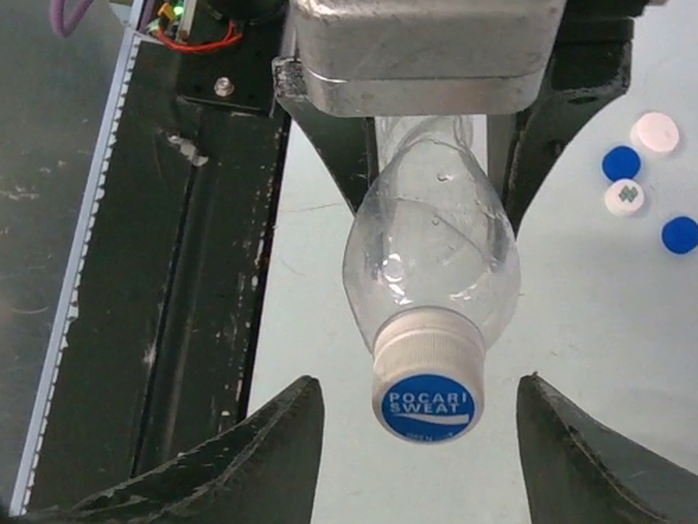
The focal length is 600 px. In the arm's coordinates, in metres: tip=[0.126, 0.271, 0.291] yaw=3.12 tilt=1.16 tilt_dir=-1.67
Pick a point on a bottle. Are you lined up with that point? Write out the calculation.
Bottle: at (429, 266)
Where the gripper would land, going straight down: (416, 388)
Offset right in the image ≈ 0.006 m
Offset up in the image ≈ 0.038 m
Image right, in the arm's axes = (cos(yaw), sin(yaw)) = (cos(3.12), sin(3.12)) = (-1.000, 0.022)
Image up, in the arm's axes = (-sin(yaw), cos(yaw)) = (-0.022, -1.000)
Move = offset right · image right + offset up · image up = 0.006 · (-1.000, 0.022) + 0.038 · (-0.022, -1.000) = (-0.007, -0.038) m
Target = tip + move = (0.126, 0.271) + (-0.007, -0.038) = (0.119, 0.233) m
Length of the move = √((-0.007)² + (-0.038)²) = 0.039 m
Lined up (within 0.02 m)? 0.039 ≥ 0.02, so no
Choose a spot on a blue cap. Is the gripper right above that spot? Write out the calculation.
Blue cap: at (622, 160)
Where the gripper would land, going straight down: (416, 388)
Offset right in the image ≈ 0.220 m
Offset up in the image ≈ 0.237 m
Image right, in the arm's axes = (cos(yaw), sin(yaw)) = (cos(3.12), sin(3.12)) = (-1.000, 0.022)
Image up, in the arm's axes = (-sin(yaw), cos(yaw)) = (-0.022, -1.000)
Move = offset right · image right + offset up · image up = 0.220 · (-1.000, 0.022) + 0.237 · (-0.022, -1.000) = (-0.225, -0.232) m
Target = tip + move = (0.126, 0.271) + (-0.225, -0.232) = (-0.099, 0.039) m
Length of the move = √((-0.225)² + (-0.232)²) = 0.323 m
Lined up (within 0.02 m)? 0.323 ≥ 0.02, so no
